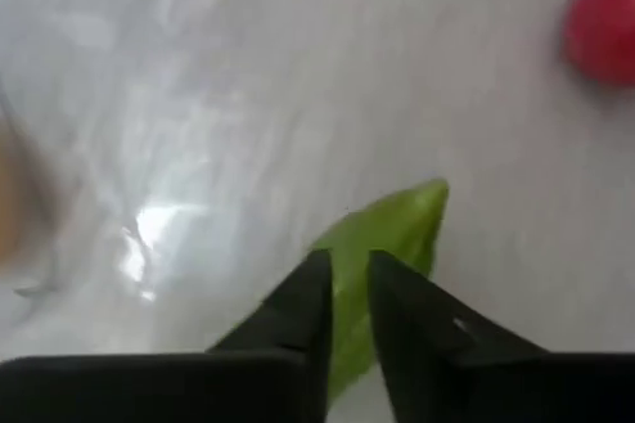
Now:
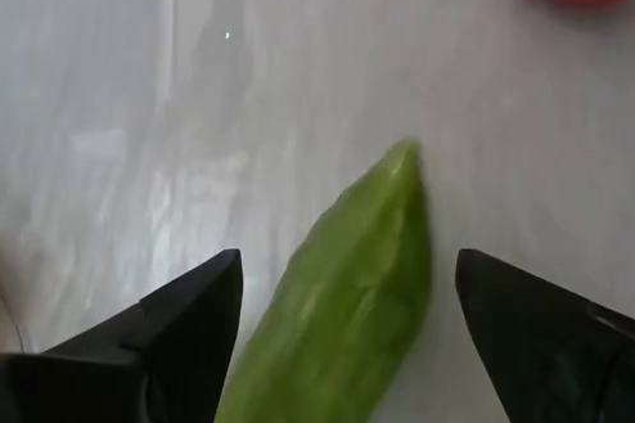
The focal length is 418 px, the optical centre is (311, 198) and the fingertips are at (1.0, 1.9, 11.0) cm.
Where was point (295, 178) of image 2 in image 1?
[320, 169]
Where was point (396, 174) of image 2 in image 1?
[423, 206]
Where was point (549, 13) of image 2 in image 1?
[573, 84]
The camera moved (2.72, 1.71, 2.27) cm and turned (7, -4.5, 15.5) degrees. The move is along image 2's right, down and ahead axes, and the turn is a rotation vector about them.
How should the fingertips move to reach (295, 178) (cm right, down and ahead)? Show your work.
In image 1: (320, 169)
Lens distortion: small
Without the rotation = (320, 169) rotated by (-7, 4.5, -15.5) degrees = (351, 214)
Disparity in x = 351 - 295 = 56 px
Pixels from centre = 351 - 311 = 40 px
Depth = (focal length · move right - pixels from centre · move ahead) / disparity = (418 · 2.72 - 40 · 2.27) / 56 = (1136.96 - 90.8) / 56 = 1046.16 / 56 = 18.7 cm
Right of the camera = (x - centre x) · depth / focal length = (295 - 311) · 18.7 / 418 = -0.7 cm
Down from the camera = (y - centre y) · depth / focal length = (178 - 198) · 18.7 / 418 = -0.9 cm
Offset = (right, down, depth) - fingertips = (-0.7, -0.9, 18.7) - (1.0, 1.9, 11.0) = (-1.7, -2.8, 7.7) cm
Would closing now pinch that exact spot? no
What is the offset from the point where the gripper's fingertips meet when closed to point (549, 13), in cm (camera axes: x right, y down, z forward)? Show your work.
In image 1: (573, 84)
Lens distortion: small
Without the rotation = (573, 84) rotated by (-7, 4.5, -15.5) degrees = (575, 62)
Disparity in y = 62 - 13 = 49 px
Pixels from centre = 62 - 198 = -136 px
Depth = (focal length · move down - pixels from centre · move ahead) / disparity = (418 · 1.71 - (-136) · 2.27) / 49 = (714.78 - (-308.72)) / 49 = 1023.5 / 49 = 20.9 cm
Right of the camera ≈ 12.1 cm
Down from the camera ≈ -9.3 cm
Offset = (right, down, depth) - fingertips = (12.1, -9.3, 20.9) - (1.0, 1.9, 11.0) = (11.1, -11.2, 9.9) cm
Would closing now pinch that exact spot? no
